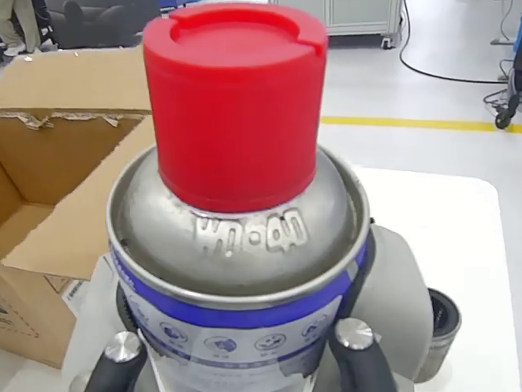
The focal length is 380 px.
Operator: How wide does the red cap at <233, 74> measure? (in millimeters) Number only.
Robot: 29
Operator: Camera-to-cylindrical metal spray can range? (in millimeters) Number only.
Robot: 72
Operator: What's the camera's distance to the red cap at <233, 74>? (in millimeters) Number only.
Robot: 56
